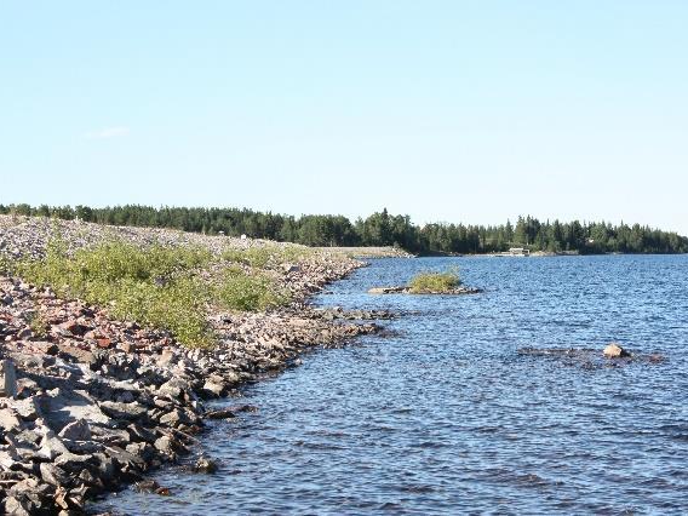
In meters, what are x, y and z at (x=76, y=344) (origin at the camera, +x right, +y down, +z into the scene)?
(-8.69, 2.82, 26.36)

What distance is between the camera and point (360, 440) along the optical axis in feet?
74.4

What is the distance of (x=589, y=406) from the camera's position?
89.5 ft

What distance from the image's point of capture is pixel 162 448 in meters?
20.4

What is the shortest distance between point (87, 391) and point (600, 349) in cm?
2815

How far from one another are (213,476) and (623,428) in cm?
1253

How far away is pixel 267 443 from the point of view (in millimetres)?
22089

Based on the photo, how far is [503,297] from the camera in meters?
79.2

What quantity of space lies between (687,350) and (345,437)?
2541cm

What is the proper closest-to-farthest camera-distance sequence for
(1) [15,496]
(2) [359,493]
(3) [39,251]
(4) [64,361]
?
(1) [15,496], (2) [359,493], (4) [64,361], (3) [39,251]

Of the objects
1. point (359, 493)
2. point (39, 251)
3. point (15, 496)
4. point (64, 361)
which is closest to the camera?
point (15, 496)

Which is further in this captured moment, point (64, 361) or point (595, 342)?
point (595, 342)

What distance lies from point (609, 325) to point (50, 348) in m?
40.4

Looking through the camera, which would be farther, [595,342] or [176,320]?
[595,342]

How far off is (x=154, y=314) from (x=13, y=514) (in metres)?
20.3

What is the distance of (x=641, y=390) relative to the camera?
98.8ft

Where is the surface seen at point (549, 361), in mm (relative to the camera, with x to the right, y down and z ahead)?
(9516, 4802, 37615)

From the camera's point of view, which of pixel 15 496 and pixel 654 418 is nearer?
pixel 15 496

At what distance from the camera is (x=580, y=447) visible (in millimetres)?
22108

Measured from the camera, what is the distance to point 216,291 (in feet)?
171

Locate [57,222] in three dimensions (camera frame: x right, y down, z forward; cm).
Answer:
(-2477, -309, 7007)

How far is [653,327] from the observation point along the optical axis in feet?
174

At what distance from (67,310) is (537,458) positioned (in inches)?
774
